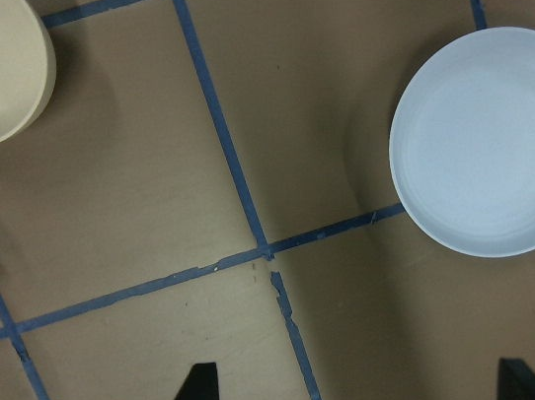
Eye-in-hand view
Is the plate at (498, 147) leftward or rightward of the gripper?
It's right for the plate at (498, 147).

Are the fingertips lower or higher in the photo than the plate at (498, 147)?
The fingertips are lower in the photo.

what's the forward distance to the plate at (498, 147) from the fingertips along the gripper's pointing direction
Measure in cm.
27.8 centimeters forward.

